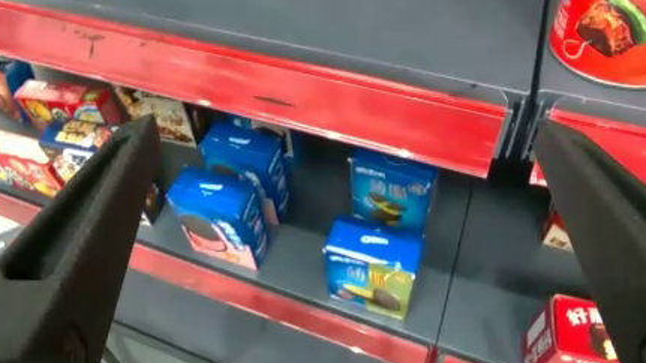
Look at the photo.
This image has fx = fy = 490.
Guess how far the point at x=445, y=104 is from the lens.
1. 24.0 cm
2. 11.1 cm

1

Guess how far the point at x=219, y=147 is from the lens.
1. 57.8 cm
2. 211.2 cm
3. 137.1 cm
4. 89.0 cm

1

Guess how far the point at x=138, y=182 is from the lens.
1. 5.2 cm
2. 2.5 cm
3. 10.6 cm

3

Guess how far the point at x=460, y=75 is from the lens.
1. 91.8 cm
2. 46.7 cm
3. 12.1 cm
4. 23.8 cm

4

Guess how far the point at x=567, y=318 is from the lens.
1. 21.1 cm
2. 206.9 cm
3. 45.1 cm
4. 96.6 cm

3

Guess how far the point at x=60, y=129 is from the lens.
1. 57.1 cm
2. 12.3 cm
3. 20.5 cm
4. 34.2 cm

1

